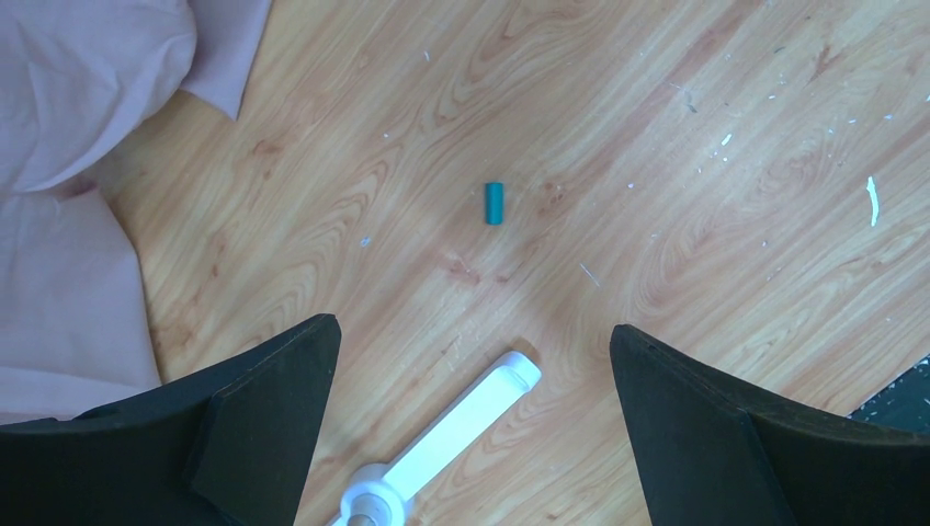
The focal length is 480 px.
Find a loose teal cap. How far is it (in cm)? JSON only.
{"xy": [495, 204], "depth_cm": 34.5}
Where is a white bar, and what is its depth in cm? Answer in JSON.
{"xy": [460, 423], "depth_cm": 36.9}
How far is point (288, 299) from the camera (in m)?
0.391
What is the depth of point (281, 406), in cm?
10.8
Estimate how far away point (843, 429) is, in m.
0.068
